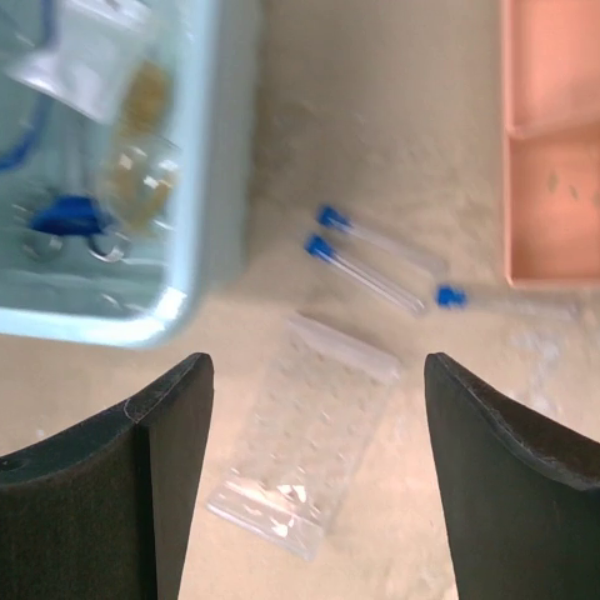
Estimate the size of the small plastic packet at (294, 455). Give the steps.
True span ≈ 15.0 cm
Edge pixels: (259, 534), (349, 338)
Span in the image = √((349 - 259)² + (534 - 338)²) = 216 px
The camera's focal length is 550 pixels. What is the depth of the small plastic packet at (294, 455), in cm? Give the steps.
Depth = focal length × true span / span in the image = 550 × 15.0 / 216 = 38.2 cm
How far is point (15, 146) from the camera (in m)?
0.35
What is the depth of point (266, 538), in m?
0.37
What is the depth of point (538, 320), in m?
0.34
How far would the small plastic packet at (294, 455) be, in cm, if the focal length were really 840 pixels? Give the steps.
Depth = focal length × true span / span in the image = 840 × 15.0 / 216 = 58.3 cm
